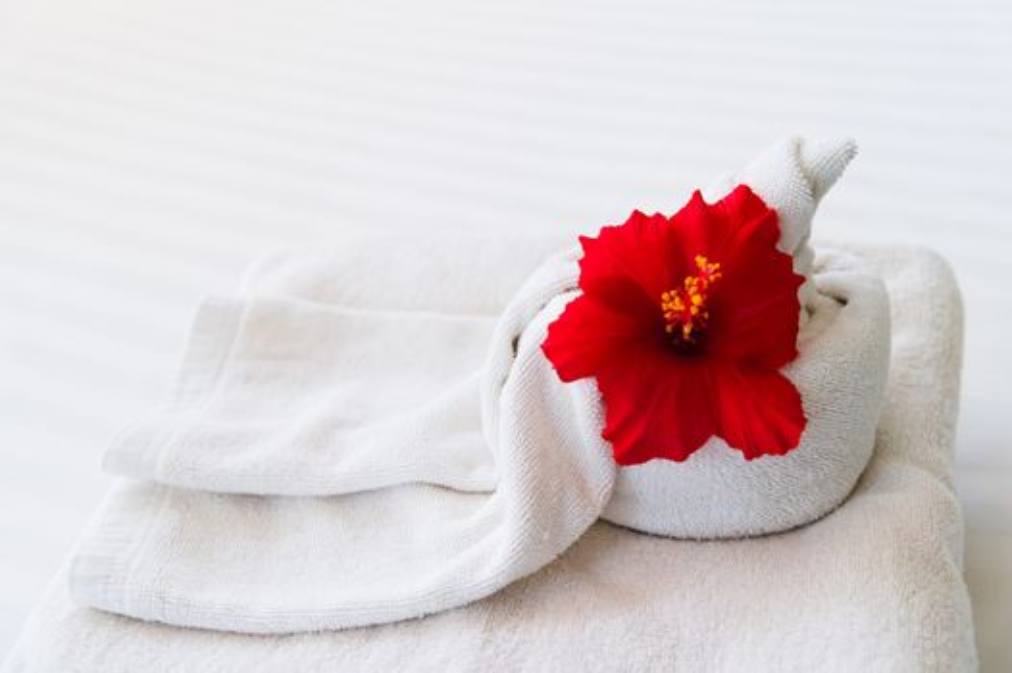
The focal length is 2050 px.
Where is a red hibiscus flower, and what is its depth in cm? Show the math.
Location: (687, 331)
Edges: (689, 454), (693, 195)
Size in the image = sqrt((693 - 689)^2 + (454 - 195)^2) = 259 px
Actual size: about 11.1 cm
Distance = focal length * actual size / size in the image = 2050 * 11.1 / 259 = 87.9 cm
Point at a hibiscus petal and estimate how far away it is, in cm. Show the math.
Location: (753, 289)
Edges: (745, 187), (760, 366)
Size in the image = sqrt((760 - 745)^2 + (366 - 187)^2) = 180 px
Actual size: about 7.7 cm
Distance = focal length * actual size / size in the image = 2050 * 7.7 / 180 = 87.7 cm
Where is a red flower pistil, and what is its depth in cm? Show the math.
Location: (689, 304)
Edges: (674, 343), (707, 260)
Size in the image = sqrt((707 - 674)^2 + (343 - 260)^2) = 89 px
Actual size: about 3.8 cm
Distance = focal length * actual size / size in the image = 2050 * 3.8 / 89 = 87.5 cm
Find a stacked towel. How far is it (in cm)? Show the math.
Location: (441, 433)
Edges: (83, 543), (885, 335)
Size in the image = sqrt((885 - 83)^2 + (543 - 335)^2) = 829 px
Actual size: about 39.0 cm
Distance = focal length * actual size / size in the image = 2050 * 39.0 / 829 = 96.4 cm
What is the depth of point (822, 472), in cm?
91.4
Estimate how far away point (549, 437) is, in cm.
92.3
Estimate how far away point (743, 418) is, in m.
0.863
